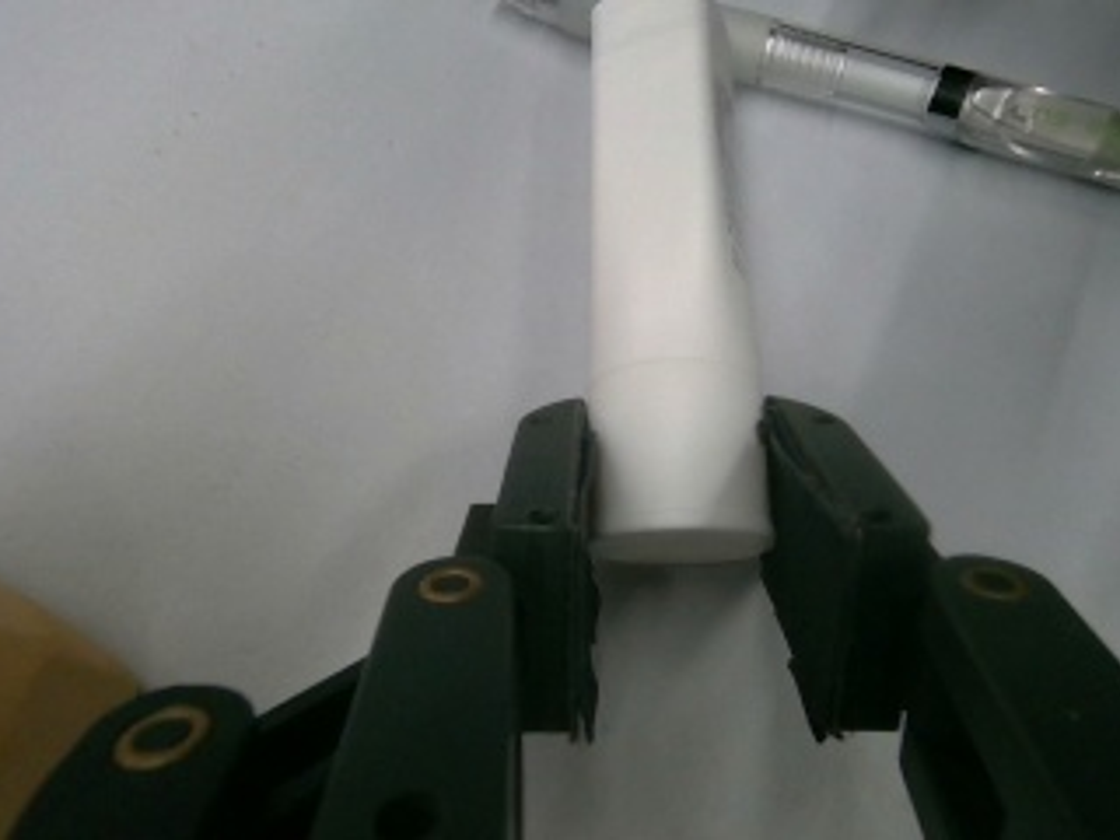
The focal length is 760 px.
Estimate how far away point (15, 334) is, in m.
0.126
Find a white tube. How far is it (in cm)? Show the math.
Location: (673, 372)
Edges: (597, 283), (740, 279)
Span in pixels = sqrt((740 - 597)^2 + (283 - 279)^2) = 143 px
True span: about 1.7 cm
Depth = focal length * true span / span in pixels = 760 * 1.7 / 143 = 9.0 cm
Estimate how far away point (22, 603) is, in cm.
10.2
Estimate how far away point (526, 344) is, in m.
0.123
